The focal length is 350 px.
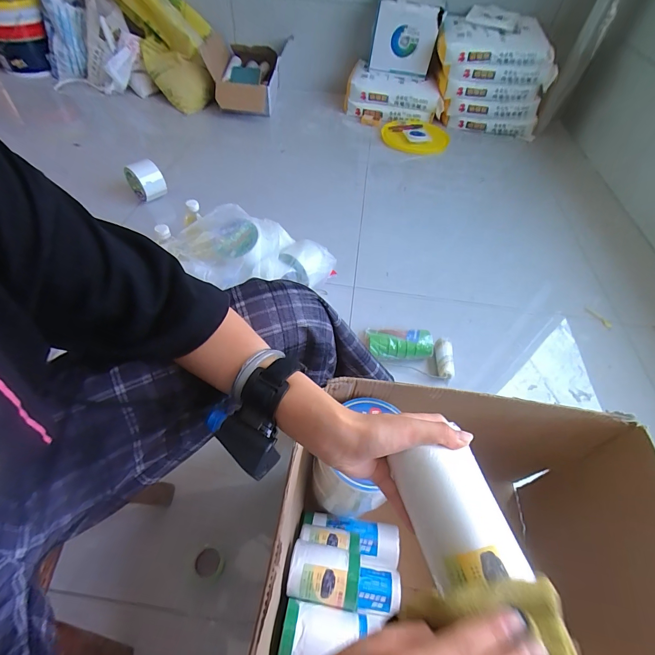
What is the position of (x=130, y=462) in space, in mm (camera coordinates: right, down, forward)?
(-212, 145, 378)

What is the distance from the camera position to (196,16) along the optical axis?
75.55 inches

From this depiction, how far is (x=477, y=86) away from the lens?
1974 millimetres

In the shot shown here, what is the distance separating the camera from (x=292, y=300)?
39.3 centimetres

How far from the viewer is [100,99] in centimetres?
200.5

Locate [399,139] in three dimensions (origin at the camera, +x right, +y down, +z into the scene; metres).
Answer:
(0.364, -0.953, 1.782)

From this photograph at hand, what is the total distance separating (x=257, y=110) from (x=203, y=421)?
1.789 metres

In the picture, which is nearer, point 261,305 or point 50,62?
point 261,305

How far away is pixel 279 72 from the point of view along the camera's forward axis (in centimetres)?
205.7

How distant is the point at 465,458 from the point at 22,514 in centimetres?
40.7

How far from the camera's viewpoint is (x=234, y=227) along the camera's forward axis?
35.57 inches

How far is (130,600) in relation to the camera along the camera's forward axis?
0.584 meters

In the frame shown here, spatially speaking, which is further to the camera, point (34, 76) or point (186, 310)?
point (34, 76)

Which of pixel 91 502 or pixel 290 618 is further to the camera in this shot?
pixel 290 618

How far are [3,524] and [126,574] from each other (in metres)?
0.413

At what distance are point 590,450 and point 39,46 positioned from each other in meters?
3.029

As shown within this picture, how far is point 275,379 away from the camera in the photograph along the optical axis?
1.007 ft

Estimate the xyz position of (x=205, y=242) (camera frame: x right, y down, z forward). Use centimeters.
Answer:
(-30.4, -21.3, 88.0)

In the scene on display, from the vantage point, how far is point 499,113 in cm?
203.2

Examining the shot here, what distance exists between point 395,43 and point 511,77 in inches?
27.46

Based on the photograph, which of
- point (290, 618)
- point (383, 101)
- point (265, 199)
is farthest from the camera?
point (383, 101)

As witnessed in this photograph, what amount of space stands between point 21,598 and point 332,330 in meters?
0.399

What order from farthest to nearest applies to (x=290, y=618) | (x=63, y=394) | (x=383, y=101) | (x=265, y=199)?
(x=383, y=101), (x=265, y=199), (x=290, y=618), (x=63, y=394)
